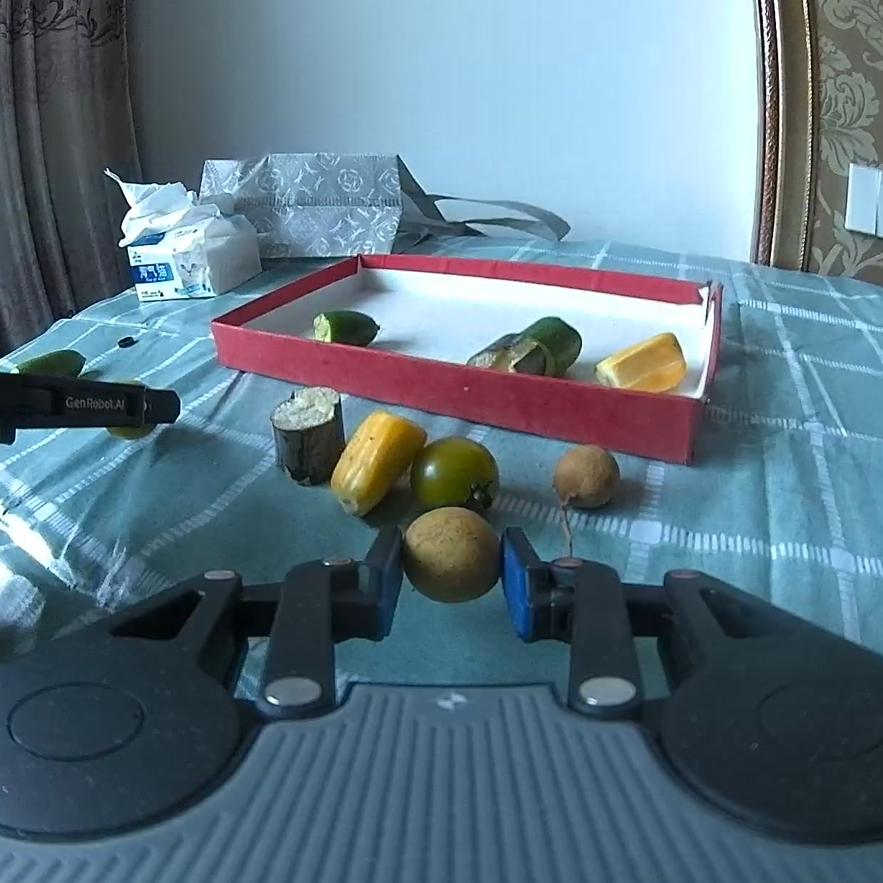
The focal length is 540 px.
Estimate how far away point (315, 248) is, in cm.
58.6
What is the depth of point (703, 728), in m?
0.05
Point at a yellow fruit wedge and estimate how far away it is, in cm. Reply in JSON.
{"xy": [644, 363], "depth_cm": 28.1}
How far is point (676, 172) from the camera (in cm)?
67.2
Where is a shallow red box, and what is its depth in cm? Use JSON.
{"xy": [470, 388], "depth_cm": 26.4}
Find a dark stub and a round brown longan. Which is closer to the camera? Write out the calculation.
Dark stub: at (310, 435), depth ≈ 23.3 cm
Round brown longan: at (452, 555), depth ≈ 12.3 cm
Comparison: 12.3 < 23.3
Closer to the camera: round brown longan
